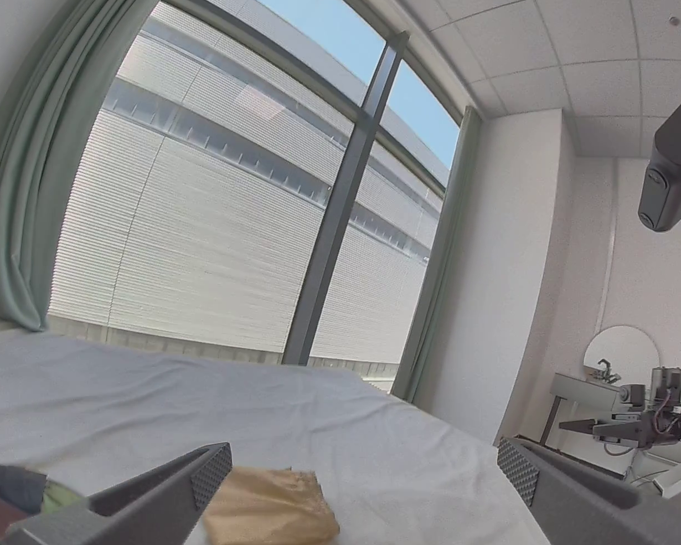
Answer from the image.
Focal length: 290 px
### What distance separates pixel <502, 311> from the camera?
(1) 3.09 meters
(2) 4.98 meters
(3) 1.92 meters
3

### Pixel <446, 208> from pixel <502, 311>, distance?
(1) 0.96 meters
(2) 0.44 meters
(3) 0.20 meters
(4) 0.09 meters
1

### Which is farther out, pixel <265, 323> or pixel <499, 309>?
(1) pixel <265, 323>
(2) pixel <499, 309>
2

### Which is at a greater distance from the camera, pixel <446, 208> or pixel <127, 339>?
(1) pixel <127, 339>
(2) pixel <446, 208>
2

### How far away does pixel <467, 180> sit from the point where this was shot?
(1) 9.67 meters
(2) 2.40 meters
(3) 19.43 meters
(4) 4.81 meters
2

### What's the depth to pixel <490, 83>?
(1) 2.10 meters
(2) 4.53 meters
1

